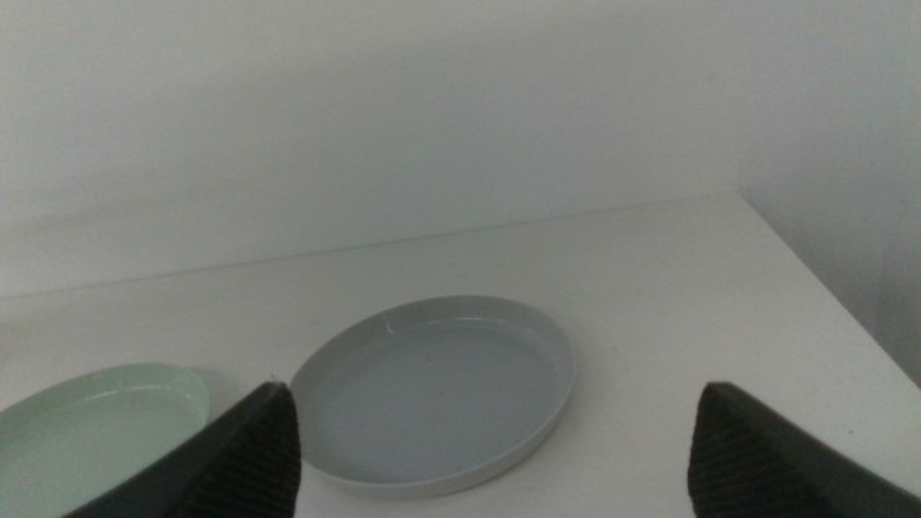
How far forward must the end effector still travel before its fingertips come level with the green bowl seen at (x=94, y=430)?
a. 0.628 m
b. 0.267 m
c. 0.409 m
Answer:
b.
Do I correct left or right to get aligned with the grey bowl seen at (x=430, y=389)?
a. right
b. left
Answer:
b.
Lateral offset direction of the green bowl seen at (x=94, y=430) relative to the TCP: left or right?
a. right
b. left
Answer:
b.
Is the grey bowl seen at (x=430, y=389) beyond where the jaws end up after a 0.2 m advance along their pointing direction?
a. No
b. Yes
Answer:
b.
